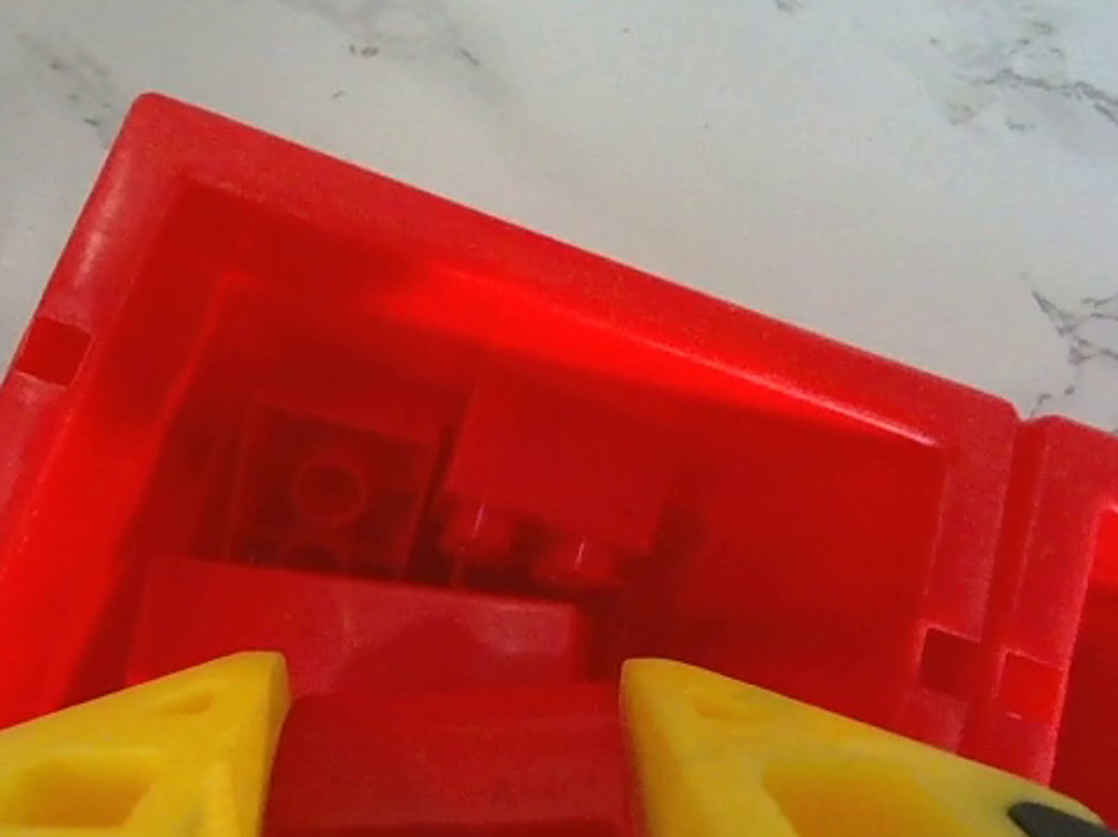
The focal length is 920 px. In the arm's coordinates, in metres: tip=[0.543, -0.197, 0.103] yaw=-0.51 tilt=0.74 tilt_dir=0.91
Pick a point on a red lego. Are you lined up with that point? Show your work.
Red lego: at (446, 831)
Spot straight below the gripper: (456, 704)
Error right in the picture ≈ -0.001 m
Error up in the picture ≈ -0.012 m
Picture right, in the arm's axes = (cos(yaw), sin(yaw)) = (cos(-0.51), sin(-0.51)) = (0.873, -0.488)
Picture up, in the arm's axes = (-sin(yaw), cos(yaw)) = (0.488, 0.873)
Move = error right × picture right + error up × picture up = -0.001 × (0.873, -0.488) + (-0.012) × (0.488, 0.873) = (-0.007, -0.010) m
Goal = tip + move = (0.543, -0.197) + (-0.007, -0.010) = (0.536, -0.207) m
Distance to move = √((-0.007)² + (-0.010)²) = 0.012 m
Lined up (within 0.02 m)? 0.012 < 0.02, so yes
